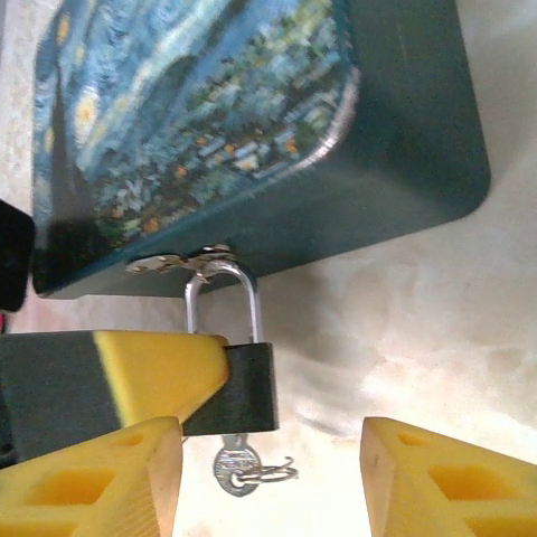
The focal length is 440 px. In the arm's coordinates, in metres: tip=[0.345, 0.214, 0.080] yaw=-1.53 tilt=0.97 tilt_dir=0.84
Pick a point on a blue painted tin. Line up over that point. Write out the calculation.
Blue painted tin: pixel (247, 124)
Spot straight below the gripper: (424, 406)
Gap right in the image ≈ 0.004 m
Gap up in the image ≈ 0.067 m
Image right, in the arm's axes = (cos(yaw), sin(yaw)) = (cos(-1.53), sin(-1.53)) = (0.041, -0.999)
Image up, in the arm's axes = (-sin(yaw), cos(yaw)) = (0.999, 0.041)
Move = gap right × image right + gap up × image up = 0.004 × (0.041, -0.999) + 0.067 × (0.999, 0.041) = (0.067, -0.001) m
Target = tip + move = (0.345, 0.214) + (0.067, -0.001) = (0.412, 0.213) m
Distance to move = √(0.067² + (-0.001)²) = 0.067 m
Lined up before moving (within 0.02 m)? 0.067 ≥ 0.02, so no
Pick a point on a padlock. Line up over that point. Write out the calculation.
Padlock: pixel (247, 386)
Spot straight below the gripper: (424, 406)
Gap right in the image ≈ -0.039 m
Gap up in the image ≈ 0.007 m
Image right, in the arm's axes = (cos(yaw), sin(yaw)) = (cos(-1.53), sin(-1.53)) = (0.041, -0.999)
Image up, in the arm's axes = (-sin(yaw), cos(yaw)) = (0.999, 0.041)
Move = gap right × image right + gap up × image up = -0.039 × (0.041, -0.999) + 0.007 × (0.999, 0.041) = (0.005, 0.039) m
Target = tip + move = (0.345, 0.214) + (0.005, 0.039) = (0.350, 0.253) m
Distance to move = √(0.005² + 0.039²) = 0.039 m
Lined up before moving (within 0.02 m)? 0.039 ≥ 0.02, so no
